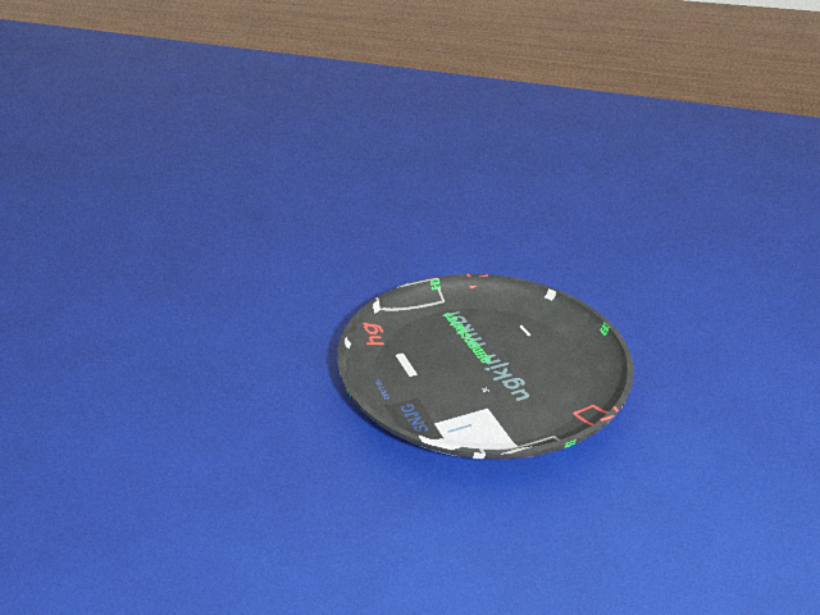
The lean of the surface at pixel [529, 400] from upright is 90 deg.
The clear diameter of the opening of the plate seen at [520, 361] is 6.8 inches.
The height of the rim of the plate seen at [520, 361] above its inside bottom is 0.6 inches.
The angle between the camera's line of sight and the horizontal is 34 deg.
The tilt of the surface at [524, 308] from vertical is 70 deg.
